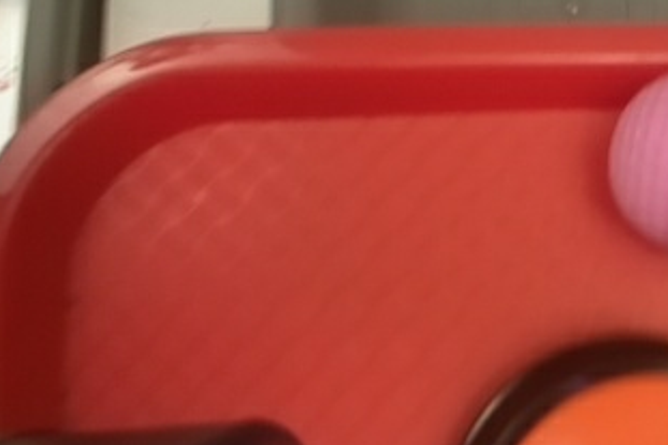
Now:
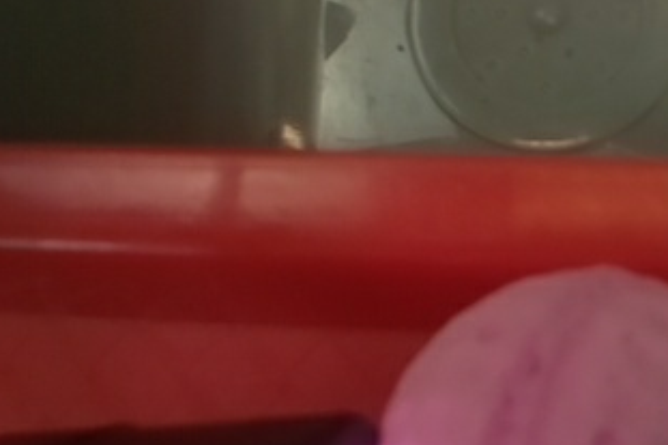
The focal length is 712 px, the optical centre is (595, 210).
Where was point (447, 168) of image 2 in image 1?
[612, 33]
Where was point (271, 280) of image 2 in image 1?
[540, 84]
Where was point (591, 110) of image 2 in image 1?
hidden
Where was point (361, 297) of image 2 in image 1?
[573, 92]
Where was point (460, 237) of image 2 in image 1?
[620, 58]
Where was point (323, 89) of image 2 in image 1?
hidden
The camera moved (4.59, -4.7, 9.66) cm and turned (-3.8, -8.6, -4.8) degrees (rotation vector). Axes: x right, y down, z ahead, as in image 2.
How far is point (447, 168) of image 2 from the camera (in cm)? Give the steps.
Same point in image 1: (612, 33)
Lens distortion: small
Corrected for the turn = (612, 33) rotated by (3.8, 8.6, 4.8) degrees = (739, -15)
Parallax in x = 739 - 447 = 292 px
Pixels from centre = 739 - 595 = 144 px
Depth = (focal length * move right - pixels from centre * move ahead) / parallax = (712 * 4.59 - 144 * 9.66) / 292 = (3268.08 - 1391.04) / 292 = 1877.04 / 292 = 6.4 cm
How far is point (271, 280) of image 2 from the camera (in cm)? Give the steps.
Same point in image 1: (540, 84)
Lens distortion: small
Corrected for the turn = (540, 84) rotated by (3.8, 8.6, 4.8) degrees = (660, 35)
Parallax in x = 660 - 271 = 389 px
Pixels from centre = 660 - 595 = 65 px
Depth = (focal length * move right - pixels from centre * move ahead) / parallax = (712 * 4.59 - 65 * 9.66) / 389 = (3268.08 - 627.9) / 389 = 2640.18 / 389 = 6.8 cm
